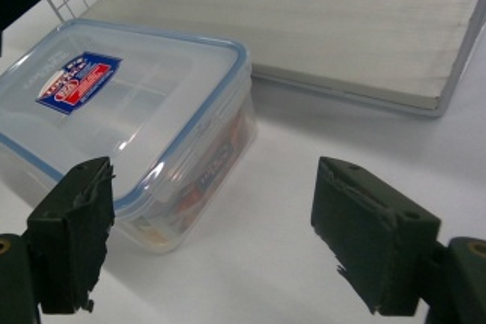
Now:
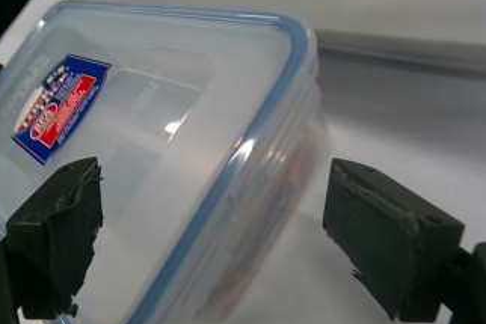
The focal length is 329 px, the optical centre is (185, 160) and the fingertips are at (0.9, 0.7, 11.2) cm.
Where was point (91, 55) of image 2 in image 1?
[104, 52]
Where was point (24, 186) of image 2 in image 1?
[49, 129]
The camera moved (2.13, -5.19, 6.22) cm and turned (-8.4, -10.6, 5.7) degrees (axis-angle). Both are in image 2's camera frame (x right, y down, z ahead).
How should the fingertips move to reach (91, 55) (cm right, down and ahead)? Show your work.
Same point in image 1: (104, 52)
Lens distortion: small
With the camera's turn undone = (104, 52) rotated by (8.4, 10.6, -5.7) degrees = (151, 6)
Disparity in x = 151 − 91 = 60 px
Pixels from centre = 151 − 185 = -34 px
Depth = (focal length × move right − pixels from centre × move ahead) / disparity = (329 × 2.13 − (-34) × 6.22) / 60 = (700.77 − (-211.48)) / 60 = 912.25 / 60 = 15.2 cm
Right of the camera = (x − centre x) × depth / focal length = (91 − 185) × 15.2 / 329 = -4.3 cm
Down from the camera = (y − centre y) × depth / focal length = (55 − 160) × 15.2 / 329 = -4.9 cm
Offset = (right, down, depth) − fingertips = (-4.3, -4.9, 15.2) − (0.9, 0.7, 11.2) = (-5.2, -5.6, 4.0) cm
Between the fingers? no
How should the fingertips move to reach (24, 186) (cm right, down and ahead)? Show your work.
Same point in image 1: (49, 129)
Lens distortion: small
With the camera's turn undone = (49, 129) rotated by (8.4, 10.6, -5.7) degrees = (109, 93)
Disparity in y = 93 − 186 = -93 px
Pixels from centre = 93 − 160 = -67 px
Depth = (focal length × move down − pixels from centre × move ahead) / disparity = (329 × (-5.19) − (-67) × 6.22) / (-93) = (-1707.51 − (-416.74)) / (-93) = -1290.77 / (-93) = 13.9 cm
Right of the camera = (x − centre x) × depth / focal length = (24 − 185) × 13.9 / 329 = -6.8 cm
Down from the camera = (y − centre y) × depth / focal length = (186 − 160) × 13.9 / 329 = 1.1 cm
Offset = (right, down, depth) − fingertips = (-6.8, 1.1, 13.9) − (0.9, 0.7, 11.2) = (-7.7, 0.4, 2.7) cm
Between the fingers? no
